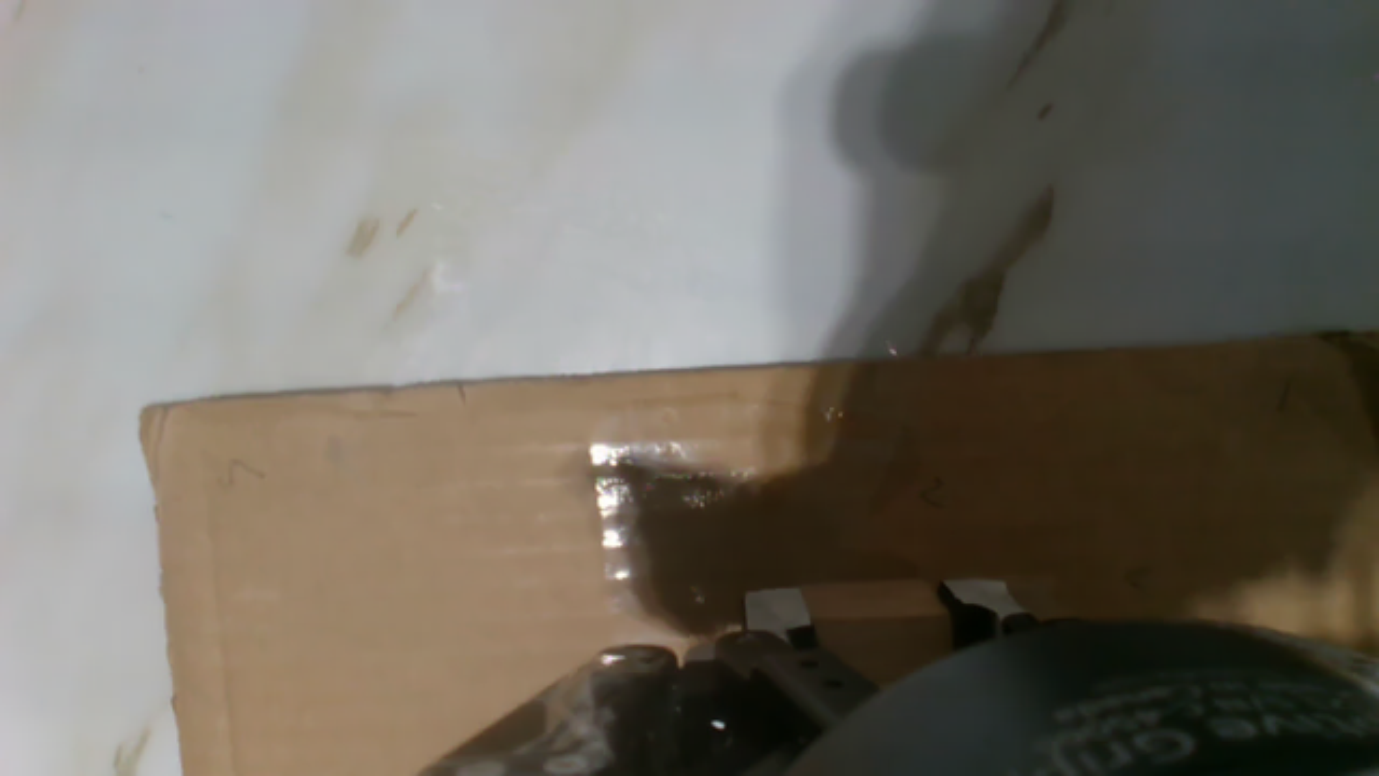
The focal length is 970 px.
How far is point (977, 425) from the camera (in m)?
0.226
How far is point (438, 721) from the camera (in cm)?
23.4
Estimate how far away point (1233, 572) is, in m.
0.227
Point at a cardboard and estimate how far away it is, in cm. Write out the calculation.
Location: (395, 589)
Edge pixels: (164, 595), (1338, 520)
Size in pixels = √((1338 - 164)² + (595 - 520)²) = 1176 px
True size ≈ 27.6 cm
Distance = focal length × true size / size in pixels = 970 × 27.6 / 1176 = 22.8 cm
